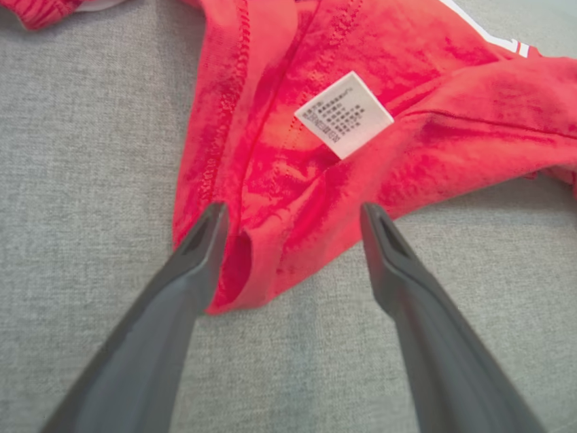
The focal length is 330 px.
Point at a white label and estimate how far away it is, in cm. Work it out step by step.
Position in the image: (346, 116)
Endpoints: (318, 136), (373, 94)
Apparent span = sqrt((373 - 318)**2 + (136 - 94)**2) = 69 px
Physical span ~ 2.5 cm
Depth = focal length * physical span / apparent span = 330 * 2.5 / 69 = 12.0 cm
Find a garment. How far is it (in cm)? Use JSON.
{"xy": [503, 115], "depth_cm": 14.5}
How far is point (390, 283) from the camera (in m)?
0.081
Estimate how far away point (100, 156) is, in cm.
12.7
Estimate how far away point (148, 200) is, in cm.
12.7
